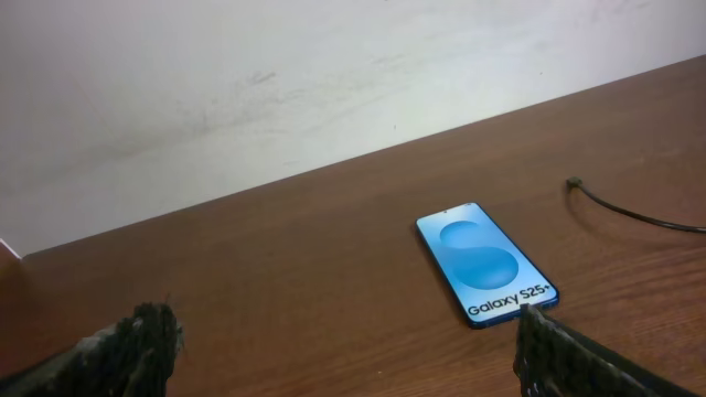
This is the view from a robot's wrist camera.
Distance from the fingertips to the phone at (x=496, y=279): 9.9 inches.
